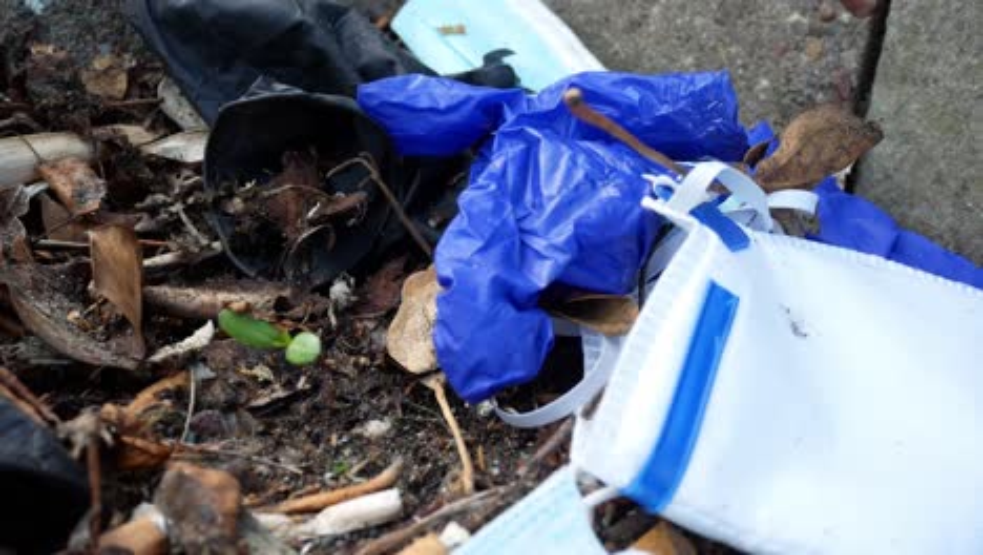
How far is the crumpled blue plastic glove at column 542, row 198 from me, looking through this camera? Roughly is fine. 601 mm.
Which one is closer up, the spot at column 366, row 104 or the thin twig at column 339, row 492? The thin twig at column 339, row 492.
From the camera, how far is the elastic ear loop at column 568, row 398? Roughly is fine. 558 mm.
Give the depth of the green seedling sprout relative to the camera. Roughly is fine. 600 mm.
